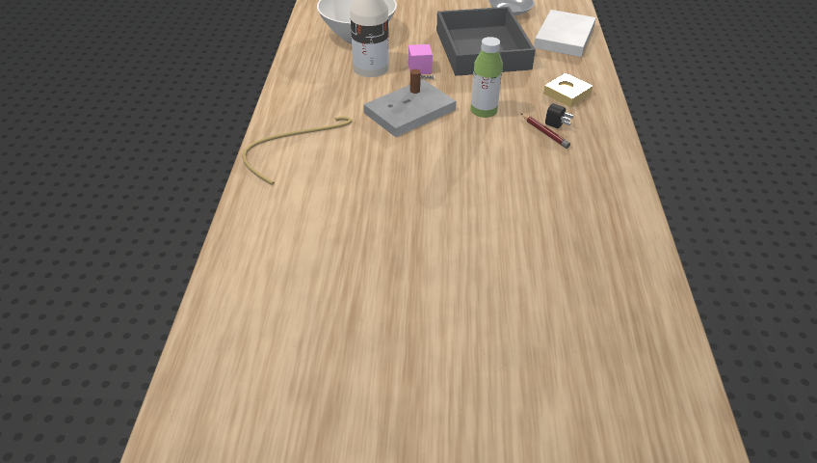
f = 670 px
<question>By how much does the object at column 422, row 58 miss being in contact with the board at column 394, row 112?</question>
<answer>approx. 1.9 in</answer>
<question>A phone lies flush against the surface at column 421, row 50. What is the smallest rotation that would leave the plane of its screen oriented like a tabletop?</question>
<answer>approx. 1 deg</answer>
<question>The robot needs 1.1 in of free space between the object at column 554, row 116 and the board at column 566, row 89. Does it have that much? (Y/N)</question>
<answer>Y</answer>
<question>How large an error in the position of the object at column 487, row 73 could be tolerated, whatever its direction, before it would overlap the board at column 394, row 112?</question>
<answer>approx. 1.0 in</answer>
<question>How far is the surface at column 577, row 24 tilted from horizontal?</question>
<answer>approx. 0 deg</answer>
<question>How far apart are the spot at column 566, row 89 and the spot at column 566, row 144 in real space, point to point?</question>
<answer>approx. 6.2 in</answer>
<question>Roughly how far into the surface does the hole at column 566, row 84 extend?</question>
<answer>approx. 0.2 in</answer>
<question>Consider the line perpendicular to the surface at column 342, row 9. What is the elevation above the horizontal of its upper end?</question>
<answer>approx. 35 deg</answer>
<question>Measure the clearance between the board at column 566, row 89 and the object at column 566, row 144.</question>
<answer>approx. 3.3 in</answer>
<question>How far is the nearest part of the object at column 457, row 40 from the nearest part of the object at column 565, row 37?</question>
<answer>approx. 1.1 in</answer>
